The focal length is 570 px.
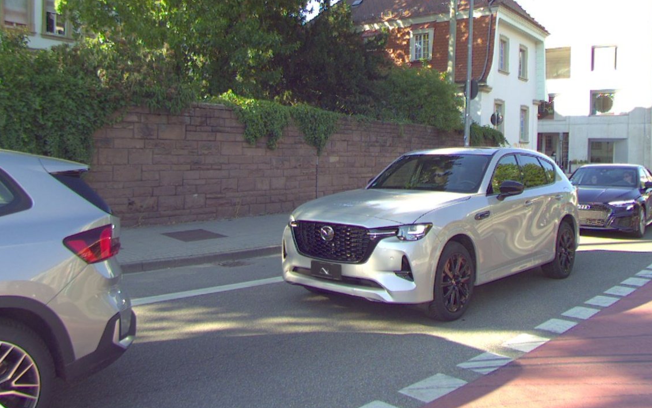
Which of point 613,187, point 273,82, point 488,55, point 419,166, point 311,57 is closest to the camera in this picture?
point 419,166

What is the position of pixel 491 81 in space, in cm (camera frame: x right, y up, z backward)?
(730, 523, -2532)

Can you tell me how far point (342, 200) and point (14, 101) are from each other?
6166 millimetres

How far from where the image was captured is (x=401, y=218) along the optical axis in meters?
5.29

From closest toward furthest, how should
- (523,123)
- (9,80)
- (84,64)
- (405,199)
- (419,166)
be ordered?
(405,199) < (419,166) < (9,80) < (84,64) < (523,123)

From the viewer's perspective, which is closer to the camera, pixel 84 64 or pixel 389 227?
pixel 389 227

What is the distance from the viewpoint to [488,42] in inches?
1014

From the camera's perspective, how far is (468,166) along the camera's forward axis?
8726 mm

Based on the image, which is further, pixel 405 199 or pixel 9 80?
pixel 9 80

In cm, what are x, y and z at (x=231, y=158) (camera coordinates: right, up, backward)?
(-208, 96, -1234)

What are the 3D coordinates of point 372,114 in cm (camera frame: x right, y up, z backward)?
(142, 267, -1757)

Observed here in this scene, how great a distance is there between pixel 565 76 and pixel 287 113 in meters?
38.3

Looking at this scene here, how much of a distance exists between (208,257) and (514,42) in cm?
2450

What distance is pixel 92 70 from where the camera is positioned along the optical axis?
10332 millimetres

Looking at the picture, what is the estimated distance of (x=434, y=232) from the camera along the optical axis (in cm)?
527

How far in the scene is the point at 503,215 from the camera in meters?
6.22

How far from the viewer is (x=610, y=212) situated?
11245 mm

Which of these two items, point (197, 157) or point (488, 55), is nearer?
point (197, 157)

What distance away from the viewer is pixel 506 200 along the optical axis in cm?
630

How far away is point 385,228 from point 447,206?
0.69 meters

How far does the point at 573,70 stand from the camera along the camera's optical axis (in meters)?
44.9

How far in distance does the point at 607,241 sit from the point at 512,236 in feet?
17.4

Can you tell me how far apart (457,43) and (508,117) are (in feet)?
15.3
